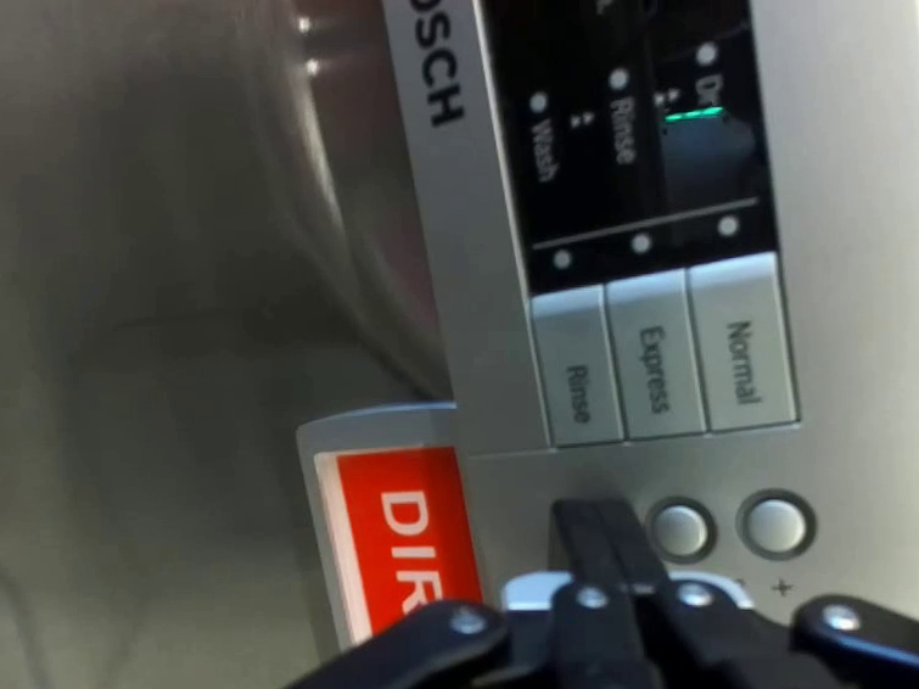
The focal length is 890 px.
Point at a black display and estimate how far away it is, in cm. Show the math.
Position in the image: (627, 80)
Opposite edges: (505, 147), (761, 114)
Apparent size = √((761 - 505)² + (147 - 114)²) = 258 px
Actual size ≈ 4.7 cm
Depth = focal length × actual size / apparent size = 890 × 4.7 / 258 = 16.2 cm
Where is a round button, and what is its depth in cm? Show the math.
Position in the image: (681, 525)
Opposite edges: (668, 503), (696, 558)
Apparent size = √((696 - 668)² + (558 - 503)²) = 62 px
Actual size ≈ 1.2 cm
Depth = focal length × actual size / apparent size = 890 × 1.2 / 62 = 17.2 cm
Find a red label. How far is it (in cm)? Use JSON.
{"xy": [399, 482], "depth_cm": 22.0}
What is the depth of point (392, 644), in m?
0.115
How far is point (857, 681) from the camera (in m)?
0.114
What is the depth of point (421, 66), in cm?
18.1
